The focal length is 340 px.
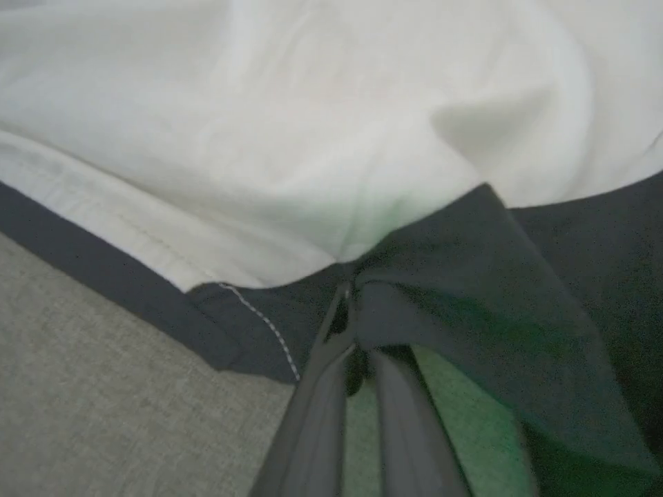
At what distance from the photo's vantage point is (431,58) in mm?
113

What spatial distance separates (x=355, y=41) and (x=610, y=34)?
96 millimetres

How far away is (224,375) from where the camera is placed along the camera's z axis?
99mm

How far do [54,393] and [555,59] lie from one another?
19.0cm

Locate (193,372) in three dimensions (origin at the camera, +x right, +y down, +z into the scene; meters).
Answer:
(-0.039, 0.035, 0.100)

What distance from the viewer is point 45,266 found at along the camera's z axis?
105 mm

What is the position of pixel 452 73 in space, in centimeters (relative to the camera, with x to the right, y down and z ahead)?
(4.1, -6.0, 11.2)

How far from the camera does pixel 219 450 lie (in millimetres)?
97

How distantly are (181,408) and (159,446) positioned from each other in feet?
0.039

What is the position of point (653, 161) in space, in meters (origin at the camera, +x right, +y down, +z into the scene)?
(0.113, -0.031, 0.107)

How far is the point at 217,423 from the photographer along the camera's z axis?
0.321 feet

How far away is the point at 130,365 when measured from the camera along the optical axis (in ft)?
0.330

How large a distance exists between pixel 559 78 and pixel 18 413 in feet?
0.655

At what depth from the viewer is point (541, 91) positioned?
0.108 meters

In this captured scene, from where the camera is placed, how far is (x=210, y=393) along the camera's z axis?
98 mm

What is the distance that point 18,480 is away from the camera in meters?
0.100

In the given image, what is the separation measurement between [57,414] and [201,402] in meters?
0.042
